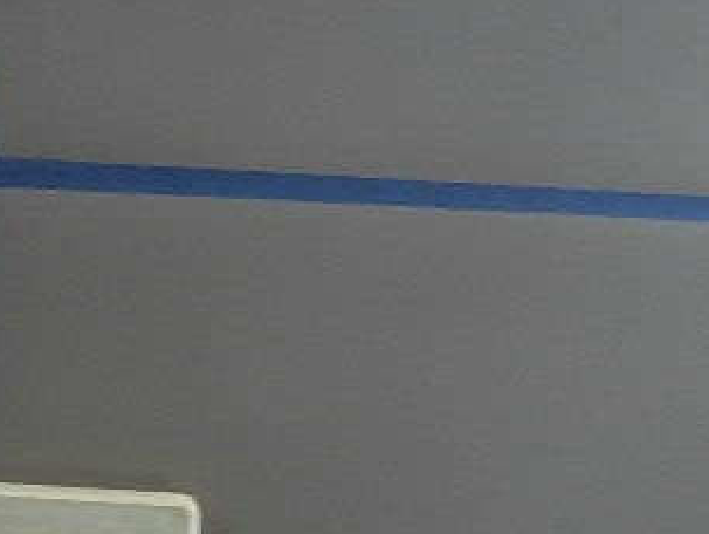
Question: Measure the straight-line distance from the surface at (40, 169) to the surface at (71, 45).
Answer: Just about 43 millimetres.

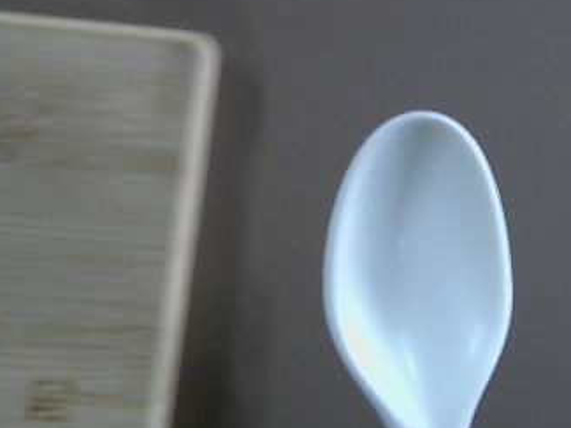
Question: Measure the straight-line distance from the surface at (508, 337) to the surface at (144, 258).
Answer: Just about 100 millimetres.

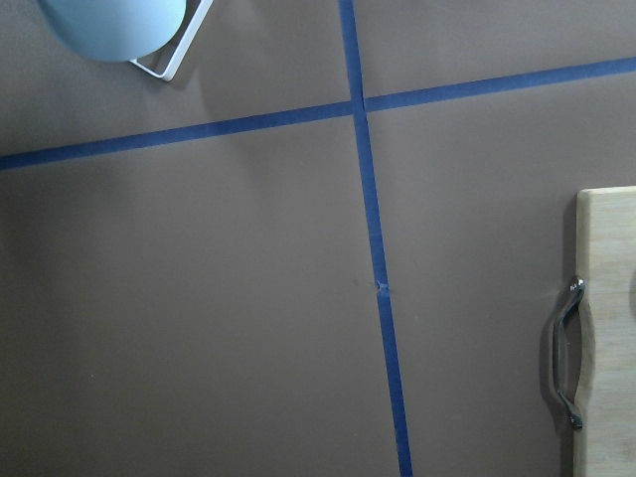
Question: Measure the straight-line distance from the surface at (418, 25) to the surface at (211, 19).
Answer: Just about 145 millimetres.

